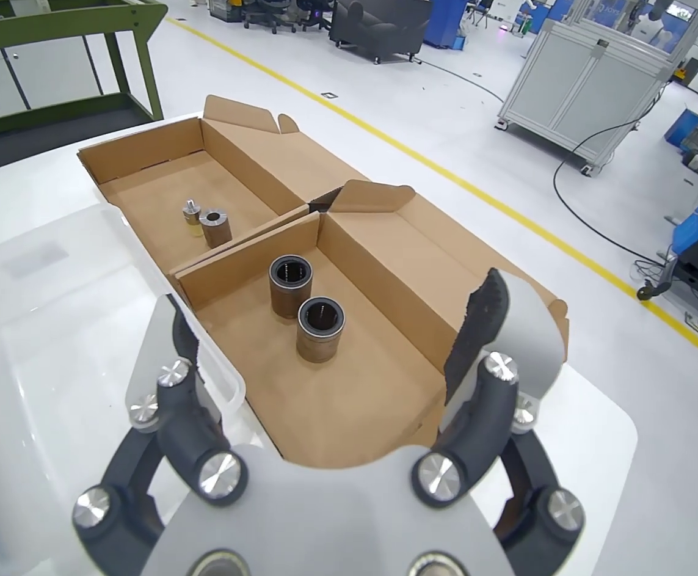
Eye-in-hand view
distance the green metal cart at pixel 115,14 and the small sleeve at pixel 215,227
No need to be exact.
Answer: 72 cm
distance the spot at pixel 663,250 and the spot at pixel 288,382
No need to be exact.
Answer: 273 cm
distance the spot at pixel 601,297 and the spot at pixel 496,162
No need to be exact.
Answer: 123 cm
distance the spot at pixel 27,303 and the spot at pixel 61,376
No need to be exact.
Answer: 12 cm
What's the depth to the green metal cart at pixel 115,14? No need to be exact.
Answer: 61 cm
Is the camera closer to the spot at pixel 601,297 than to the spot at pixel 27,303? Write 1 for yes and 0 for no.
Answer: 0
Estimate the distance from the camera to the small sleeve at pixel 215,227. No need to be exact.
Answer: 40 cm
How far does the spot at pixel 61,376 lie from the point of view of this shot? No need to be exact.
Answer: 31 cm
